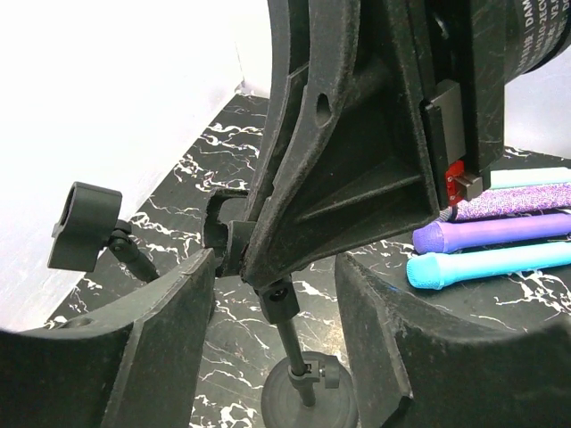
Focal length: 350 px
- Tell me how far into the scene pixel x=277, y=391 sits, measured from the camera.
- 42.9 centimeters.
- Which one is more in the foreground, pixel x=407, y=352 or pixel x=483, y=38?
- Pixel x=407, y=352.
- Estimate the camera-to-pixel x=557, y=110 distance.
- 56.6 centimeters.
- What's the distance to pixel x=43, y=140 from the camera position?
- 45.6 centimeters.
